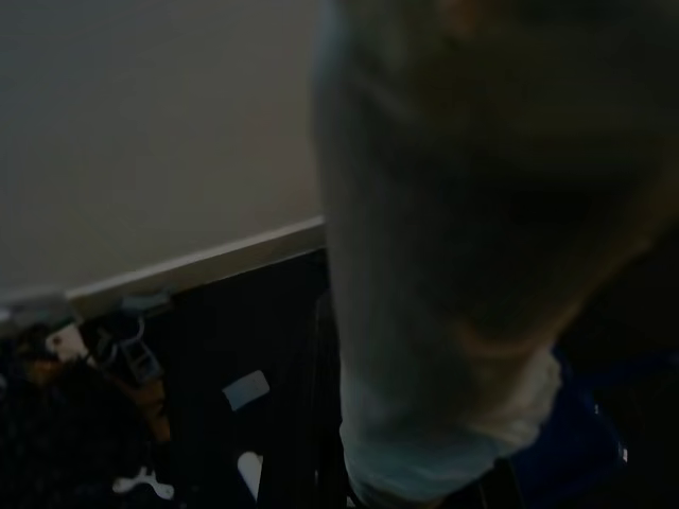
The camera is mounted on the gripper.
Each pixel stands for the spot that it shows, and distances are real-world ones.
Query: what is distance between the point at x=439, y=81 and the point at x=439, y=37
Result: ~1.3cm
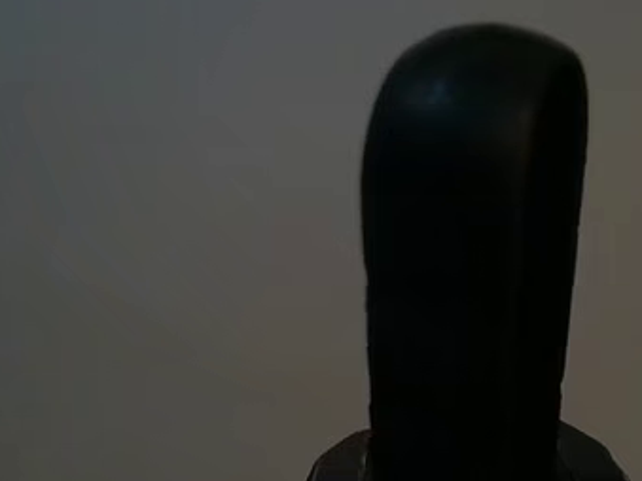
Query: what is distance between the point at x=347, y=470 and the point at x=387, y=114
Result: ~3.9cm
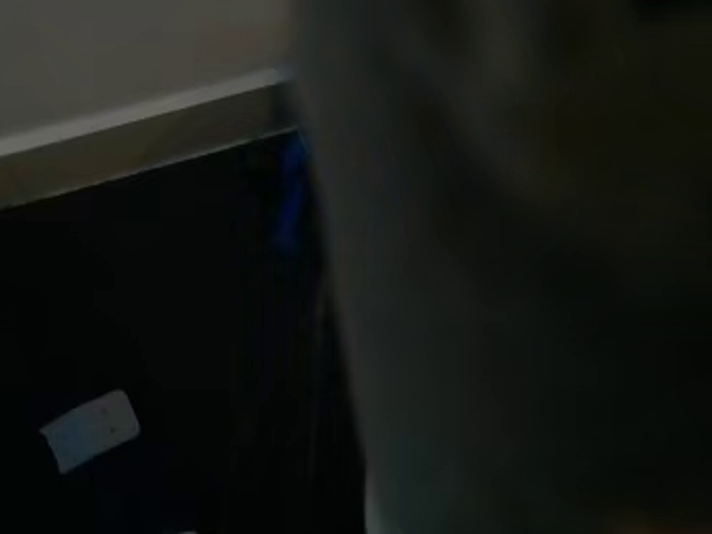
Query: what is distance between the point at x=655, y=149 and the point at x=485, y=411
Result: ~2.4cm
